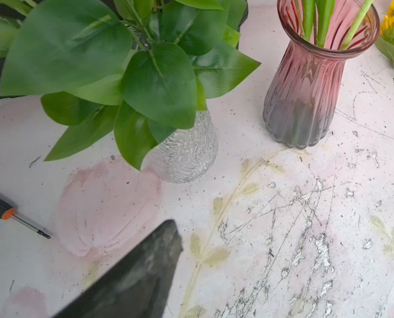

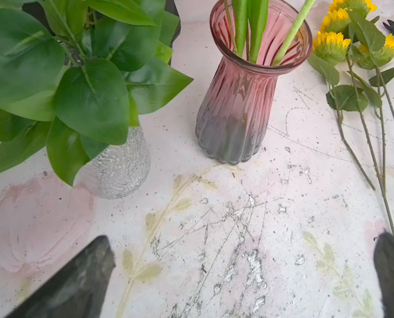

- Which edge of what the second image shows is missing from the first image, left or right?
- Right
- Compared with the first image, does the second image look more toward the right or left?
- Right
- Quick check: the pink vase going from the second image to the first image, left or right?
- Right
